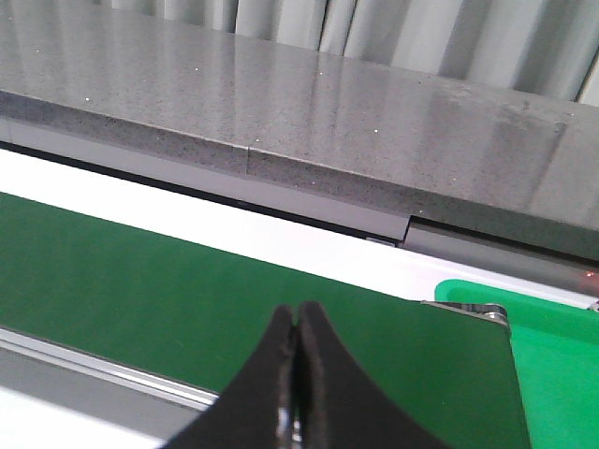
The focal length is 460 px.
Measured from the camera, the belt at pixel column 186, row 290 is 39 cm away.
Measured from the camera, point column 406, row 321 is 40 cm away.
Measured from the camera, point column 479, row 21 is 103 cm away.
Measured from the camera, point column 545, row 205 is 57 cm away.
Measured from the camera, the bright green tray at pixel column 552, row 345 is 49 cm away.
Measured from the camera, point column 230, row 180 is 62 cm away.
